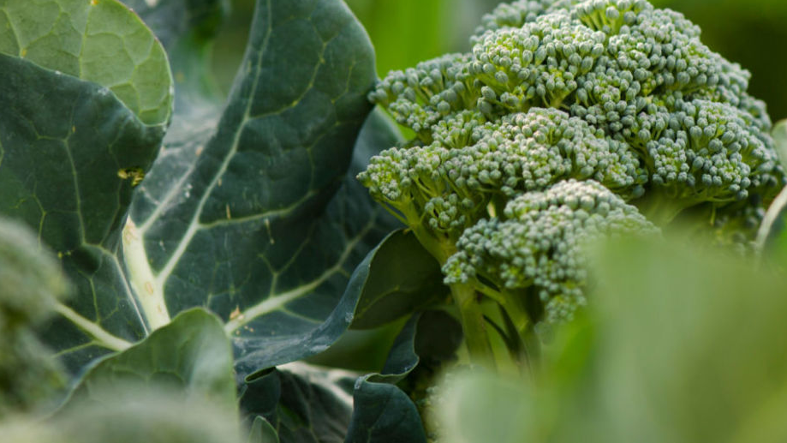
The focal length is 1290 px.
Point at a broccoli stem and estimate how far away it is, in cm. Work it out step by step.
Location: (462, 300)
Endpoints: (420, 224), (492, 368)
Span in the image = √((492 - 420)² + (368 - 224)²) = 161 px
Physical span ≈ 5.4 cm
Distance from the camera = focal length · physical span / span in the image = 1290 · 5.4 / 161 = 43.3 cm
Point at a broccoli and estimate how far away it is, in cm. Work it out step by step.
Location: (565, 144)
Endpoints: (378, 199), (748, 93)
Span in the image = √((748 - 378)² + (199 - 93)²) = 385 px
Physical span ≈ 12.8 cm
Distance from the camera = focal length · physical span / span in the image = 1290 · 12.8 / 385 = 42.9 cm
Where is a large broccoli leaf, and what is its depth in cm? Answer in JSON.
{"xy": [268, 179], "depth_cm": 48.1}
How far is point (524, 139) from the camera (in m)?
0.409
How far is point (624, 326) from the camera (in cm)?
29.8
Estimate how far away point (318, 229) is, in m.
0.502
